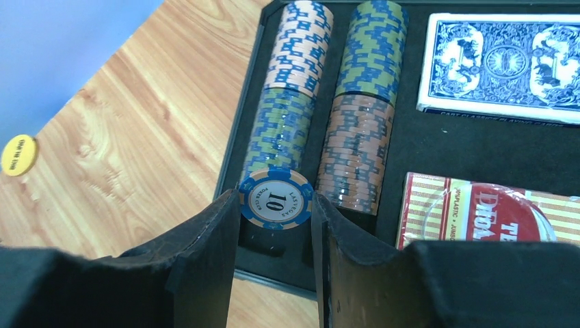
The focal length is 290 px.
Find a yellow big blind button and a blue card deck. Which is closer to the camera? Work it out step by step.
Yellow big blind button: pixel (20, 149), depth ~ 32.5 cm
Blue card deck: pixel (502, 58), depth ~ 17.0 cm
Compare the depths: 17.0 < 32.5
Closer to the camera: blue card deck
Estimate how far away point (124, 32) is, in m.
0.357
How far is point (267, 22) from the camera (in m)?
0.225
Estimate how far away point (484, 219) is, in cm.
14.7
